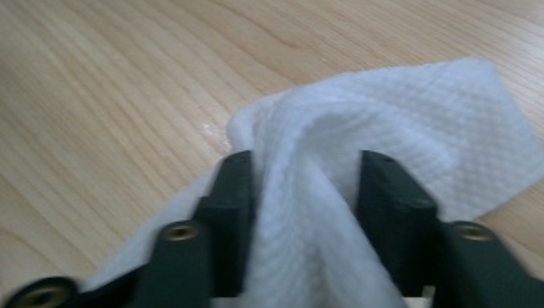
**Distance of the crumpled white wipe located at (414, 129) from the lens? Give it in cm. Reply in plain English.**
The depth is 10.2 centimeters.

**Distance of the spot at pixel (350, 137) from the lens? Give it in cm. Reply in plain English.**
The depth is 9.7 centimeters.

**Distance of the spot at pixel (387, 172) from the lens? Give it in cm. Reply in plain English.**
The depth is 8.2 centimeters.

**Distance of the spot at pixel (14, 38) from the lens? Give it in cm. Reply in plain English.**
The depth is 15.2 centimeters.

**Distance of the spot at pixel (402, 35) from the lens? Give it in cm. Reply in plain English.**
The depth is 14.9 centimeters.

